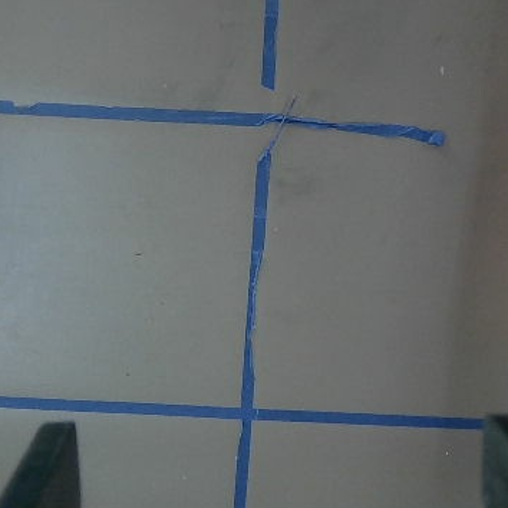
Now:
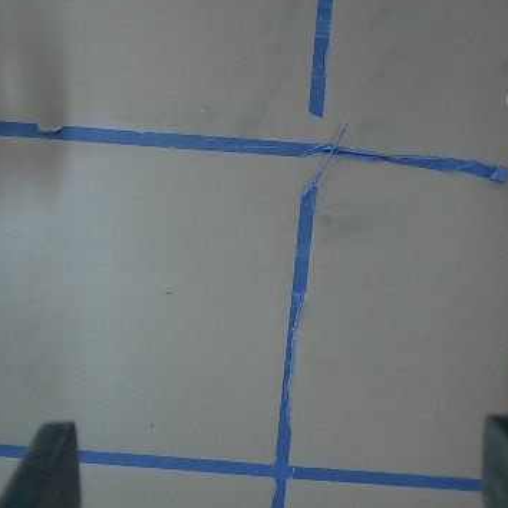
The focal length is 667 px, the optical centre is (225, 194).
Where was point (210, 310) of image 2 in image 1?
[177, 269]
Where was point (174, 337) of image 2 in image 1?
[145, 294]
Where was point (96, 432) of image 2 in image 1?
[77, 382]
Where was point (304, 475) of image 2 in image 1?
[268, 417]
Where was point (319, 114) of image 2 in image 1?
[271, 86]
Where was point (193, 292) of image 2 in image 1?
[160, 252]
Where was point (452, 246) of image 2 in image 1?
[395, 204]
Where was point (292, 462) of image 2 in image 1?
[256, 405]
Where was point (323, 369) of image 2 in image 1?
[281, 320]
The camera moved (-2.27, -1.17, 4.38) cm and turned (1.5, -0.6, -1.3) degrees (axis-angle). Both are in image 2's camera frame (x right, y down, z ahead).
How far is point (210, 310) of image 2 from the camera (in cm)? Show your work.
In image 1: (177, 269)
Lens distortion: small
Corrected for the turn = (177, 269) rotated by (-1.5, 0.6, 1.3) degrees = (182, 286)
Disparity in x = 182 - 210 = -28 px
Pixels from centre = 182 - 225 = -43 px
Depth = (focal length * move right - pixels from centre * move ahead) / disparity = (667 * (-2.27) - (-43) * 4.38) / (-28) = (-1514.09 - (-188.34)) / (-28) = -1325.75 / (-28) = 47.3 cm
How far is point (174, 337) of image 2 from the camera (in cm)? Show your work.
In image 1: (145, 294)
Lens distortion: small
Corrected for the turn = (145, 294) rotated by (-1.5, 0.6, 1.3) degrees = (149, 310)
Disparity in y = 310 - 337 = -27 px
Pixels from centre = 310 - 194 = 116 px
Depth = (focal length * move down - pixels from centre * move ahead) / disparity = (667 * (-1.17) - 116 * 4.38) / (-27) = (-780.39 - 508.08) / (-27) = -1288.47 / (-27) = 47.7 cm
